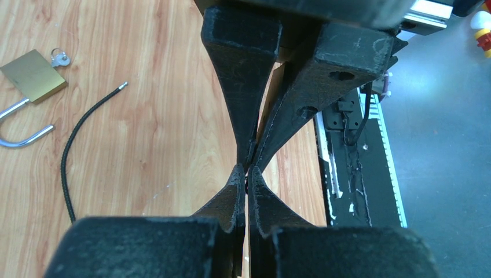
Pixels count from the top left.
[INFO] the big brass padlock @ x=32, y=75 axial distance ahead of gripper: 20 cm
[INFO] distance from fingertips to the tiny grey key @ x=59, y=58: 37 cm
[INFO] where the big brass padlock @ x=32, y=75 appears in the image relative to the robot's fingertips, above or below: above
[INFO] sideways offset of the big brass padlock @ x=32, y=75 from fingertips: left 30 cm
